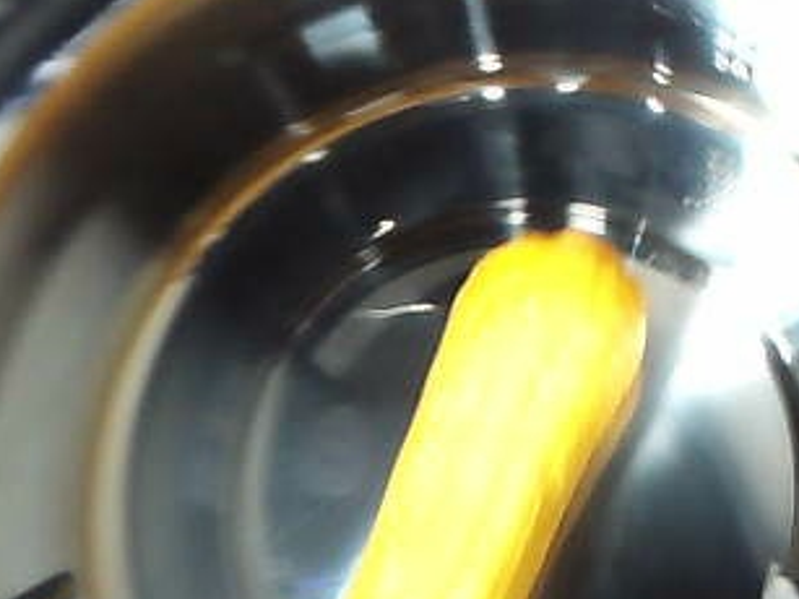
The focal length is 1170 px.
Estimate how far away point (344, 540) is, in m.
0.295
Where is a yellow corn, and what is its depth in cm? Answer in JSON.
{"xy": [469, 537], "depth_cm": 21.7}
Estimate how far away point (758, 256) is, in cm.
28.0
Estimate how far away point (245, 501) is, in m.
0.299
